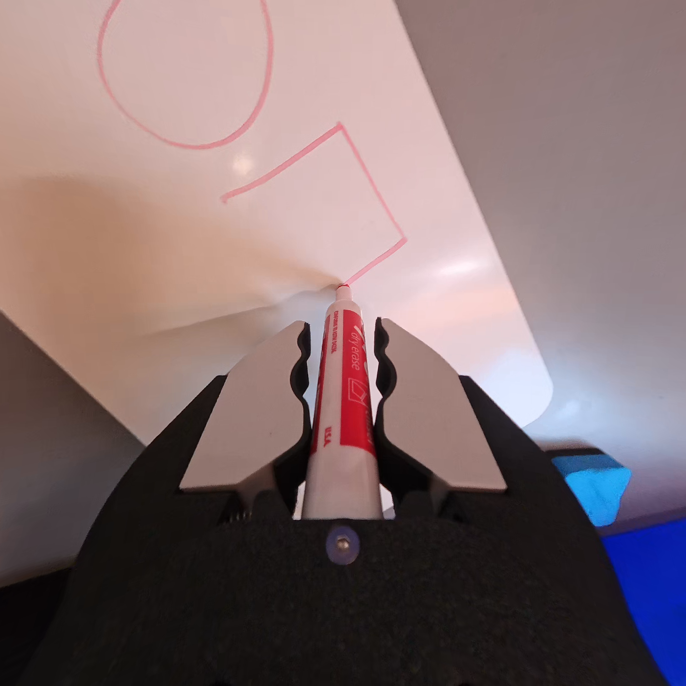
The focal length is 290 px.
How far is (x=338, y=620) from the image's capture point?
41 millimetres

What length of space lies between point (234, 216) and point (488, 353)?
16.4 centimetres

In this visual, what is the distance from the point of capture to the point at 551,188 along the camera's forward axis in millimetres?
156

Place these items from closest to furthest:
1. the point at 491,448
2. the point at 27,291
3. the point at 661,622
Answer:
1. the point at 491,448
2. the point at 27,291
3. the point at 661,622

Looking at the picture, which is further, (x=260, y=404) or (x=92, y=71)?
(x=92, y=71)

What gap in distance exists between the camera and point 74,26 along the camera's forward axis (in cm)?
11.5

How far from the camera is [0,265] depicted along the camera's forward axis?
13.5cm

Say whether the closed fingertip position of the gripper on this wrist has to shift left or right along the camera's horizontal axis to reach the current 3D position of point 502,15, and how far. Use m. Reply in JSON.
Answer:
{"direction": "right", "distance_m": 0.073}

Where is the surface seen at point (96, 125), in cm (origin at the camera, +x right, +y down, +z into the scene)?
(-10.7, -9.4, 12.5)

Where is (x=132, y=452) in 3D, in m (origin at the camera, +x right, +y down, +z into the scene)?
(-0.125, 0.065, 0.170)

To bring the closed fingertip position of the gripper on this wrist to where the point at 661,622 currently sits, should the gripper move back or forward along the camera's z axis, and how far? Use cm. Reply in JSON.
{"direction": "forward", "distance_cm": 3.9}

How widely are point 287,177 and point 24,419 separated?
192mm

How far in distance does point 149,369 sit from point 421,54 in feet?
0.676

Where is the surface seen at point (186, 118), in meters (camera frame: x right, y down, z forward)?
(-0.070, -0.100, 0.128)

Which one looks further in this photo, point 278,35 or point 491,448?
point 278,35

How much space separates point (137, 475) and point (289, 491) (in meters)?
0.035

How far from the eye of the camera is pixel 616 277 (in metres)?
0.176

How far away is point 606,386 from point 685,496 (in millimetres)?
150

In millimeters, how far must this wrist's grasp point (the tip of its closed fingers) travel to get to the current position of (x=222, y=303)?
65

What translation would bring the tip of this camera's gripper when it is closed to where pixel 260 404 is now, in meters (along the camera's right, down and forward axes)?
(-0.024, 0.026, -0.061)

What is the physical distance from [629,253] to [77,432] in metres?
0.339

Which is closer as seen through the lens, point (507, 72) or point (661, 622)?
point (507, 72)

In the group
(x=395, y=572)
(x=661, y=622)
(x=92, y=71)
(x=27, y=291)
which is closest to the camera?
(x=395, y=572)

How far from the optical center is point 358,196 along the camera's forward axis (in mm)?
146

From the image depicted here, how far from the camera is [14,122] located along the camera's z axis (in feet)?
0.397

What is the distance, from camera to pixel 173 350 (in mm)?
156

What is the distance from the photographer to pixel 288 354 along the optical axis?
104mm
